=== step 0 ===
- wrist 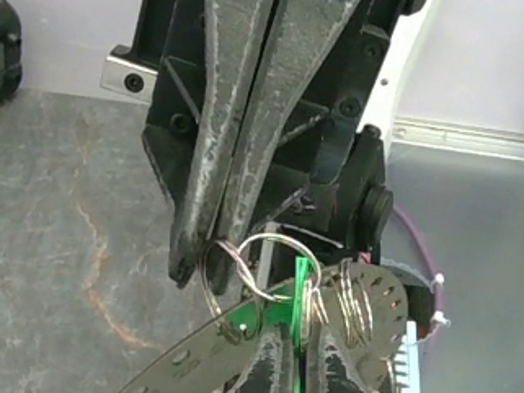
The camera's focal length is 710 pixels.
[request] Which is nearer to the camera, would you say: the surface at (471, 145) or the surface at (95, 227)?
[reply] the surface at (95, 227)
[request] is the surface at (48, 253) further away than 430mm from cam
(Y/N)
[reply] Y
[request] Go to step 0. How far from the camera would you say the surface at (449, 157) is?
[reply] 749mm
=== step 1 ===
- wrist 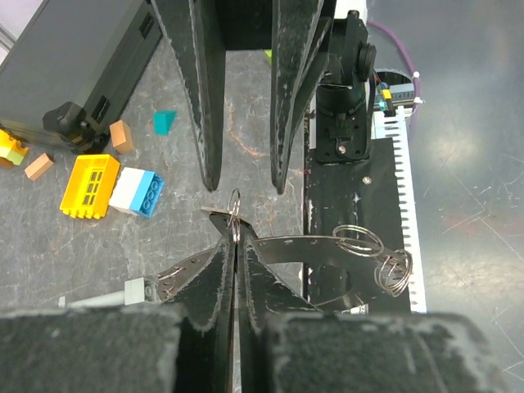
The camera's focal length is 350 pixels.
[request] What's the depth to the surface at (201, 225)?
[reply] 500mm
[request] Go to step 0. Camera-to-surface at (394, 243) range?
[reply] 615mm
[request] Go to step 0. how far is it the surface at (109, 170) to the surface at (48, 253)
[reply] 125mm
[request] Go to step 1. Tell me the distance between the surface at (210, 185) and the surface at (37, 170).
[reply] 605mm
